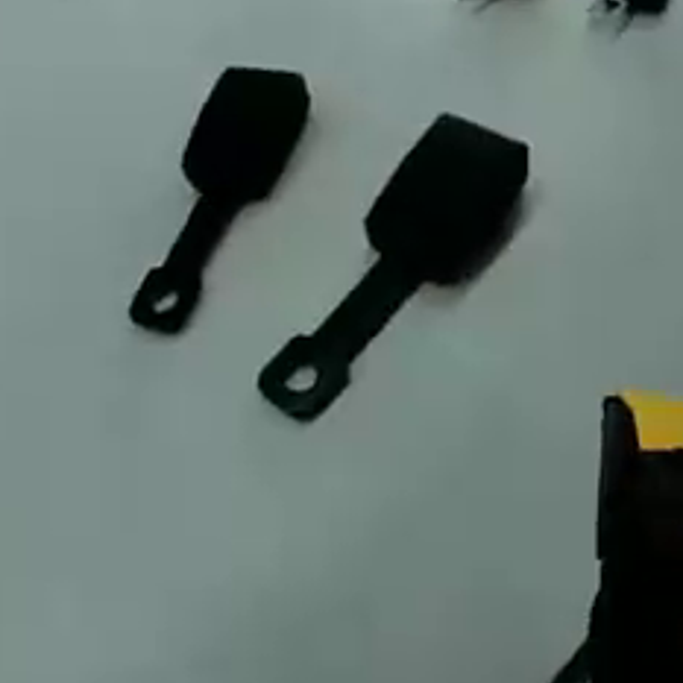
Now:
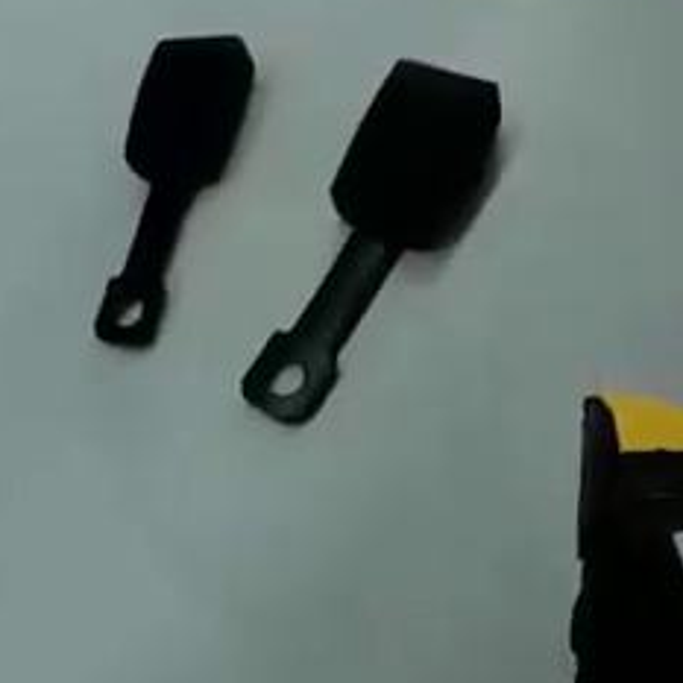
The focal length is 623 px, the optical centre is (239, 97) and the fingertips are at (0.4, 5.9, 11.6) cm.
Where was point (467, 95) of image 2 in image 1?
[500, 152]
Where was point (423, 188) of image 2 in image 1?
[449, 228]
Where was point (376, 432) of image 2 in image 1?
[384, 435]
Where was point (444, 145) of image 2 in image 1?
[472, 194]
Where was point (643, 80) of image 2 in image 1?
[664, 161]
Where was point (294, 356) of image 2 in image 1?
[310, 358]
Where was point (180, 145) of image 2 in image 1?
[233, 162]
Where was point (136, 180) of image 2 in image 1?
[188, 187]
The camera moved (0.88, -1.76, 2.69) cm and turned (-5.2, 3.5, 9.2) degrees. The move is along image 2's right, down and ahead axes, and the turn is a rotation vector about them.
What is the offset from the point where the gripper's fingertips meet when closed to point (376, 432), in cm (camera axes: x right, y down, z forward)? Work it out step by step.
Match in image 1: (384, 435)
Lens distortion: significant, but it mostly cancels in the depth
Corrected for the turn = (384, 435) rotated by (5.2, -3.5, -9.2) degrees = (384, 339)
Shift in y = 339 − 432 = -93 px
Pixels from centre = 339 − 97 = 242 px
Depth = (focal length × move down − pixels from centre × move ahead) ÷ shift = (623 × (-1.76) − 242 × 2.69) ÷ (-93) = (-1096.48 − 650.98) ÷ (-93) = -1747.46 ÷ (-93) = 18.8 cm
Right of the camera ≈ 4.7 cm
Down from the camera ≈ 11.5 cm
From the fingertips = (right, down, depth) − fingertips = (4.7, 11.5, 18.8) − (0.4, 5.9, 11.6) = (4.3, 5.6, 7.2) cm
Is that point where the fingertips would close? no
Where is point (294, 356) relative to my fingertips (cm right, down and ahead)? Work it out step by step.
Match in image 1: (310, 358)
Lens distortion: significant, but it mostly cancels in the depth
Corrected for the turn = (310, 358) rotated by (5.2, -3.5, -9.2) degrees = (305, 282)
Shift in y = 282 − 356 = -74 px
Pixels from centre = 282 − 97 = 185 px
Depth = (focal length × move down − pixels from centre × move ahead) ÷ shift = (623 × (-1.76) − 185 × 2.69) ÷ (-74) = (-1096.48 − 497.65) ÷ (-74) = -1594.13 ÷ (-74) = 21.5 cm
Right of the camera ≈ 2.0 cm
Down from the camera ≈ 9.6 cm
From the fingertips = (right, down, depth) − fingertips = (2.0, 9.6, 21.5) − (0.4, 5.9, 11.6) = (1.6, 3.7, 9.9) cm
Is that point where the fingertips would close? no
